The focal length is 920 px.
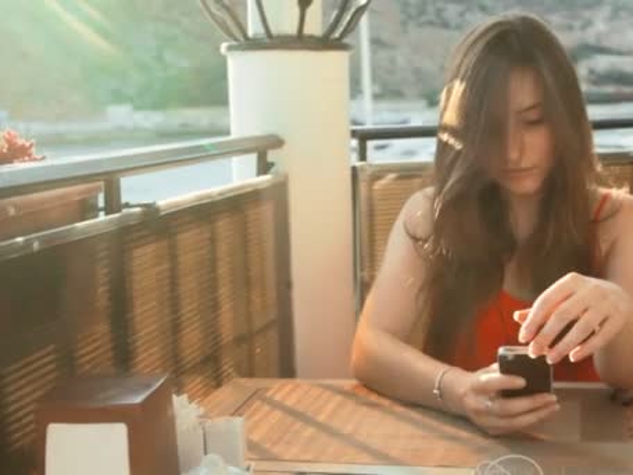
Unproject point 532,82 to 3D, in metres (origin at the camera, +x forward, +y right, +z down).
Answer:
(1.56, 0.37, -0.27)

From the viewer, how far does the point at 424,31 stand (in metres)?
4.41

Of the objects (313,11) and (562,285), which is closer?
(562,285)

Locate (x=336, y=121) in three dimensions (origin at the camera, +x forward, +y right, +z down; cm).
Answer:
(234, 5, -30)

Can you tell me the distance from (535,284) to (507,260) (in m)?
0.07

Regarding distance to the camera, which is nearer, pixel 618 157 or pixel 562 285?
pixel 562 285

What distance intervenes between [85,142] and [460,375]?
7.79 ft

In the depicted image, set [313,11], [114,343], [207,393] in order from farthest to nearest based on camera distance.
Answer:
[313,11]
[207,393]
[114,343]

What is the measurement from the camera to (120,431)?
2.98 feet

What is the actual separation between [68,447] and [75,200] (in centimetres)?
53

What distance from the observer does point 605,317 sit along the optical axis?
1.21 metres

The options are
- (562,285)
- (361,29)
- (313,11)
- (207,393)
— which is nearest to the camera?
(562,285)

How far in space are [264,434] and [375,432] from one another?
0.53ft

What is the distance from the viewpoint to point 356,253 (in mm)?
2486

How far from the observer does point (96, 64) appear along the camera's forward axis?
3.92 m

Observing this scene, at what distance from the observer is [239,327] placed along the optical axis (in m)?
1.99

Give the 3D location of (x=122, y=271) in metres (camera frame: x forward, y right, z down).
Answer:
(1.44, -0.30, 0.05)

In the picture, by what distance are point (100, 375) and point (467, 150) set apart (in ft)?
2.67

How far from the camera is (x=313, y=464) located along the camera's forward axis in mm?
1205

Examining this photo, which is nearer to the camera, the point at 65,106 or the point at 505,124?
the point at 505,124

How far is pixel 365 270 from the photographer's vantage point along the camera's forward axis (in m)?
2.49

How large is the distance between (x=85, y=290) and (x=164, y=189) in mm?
621

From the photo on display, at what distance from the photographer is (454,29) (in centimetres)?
397
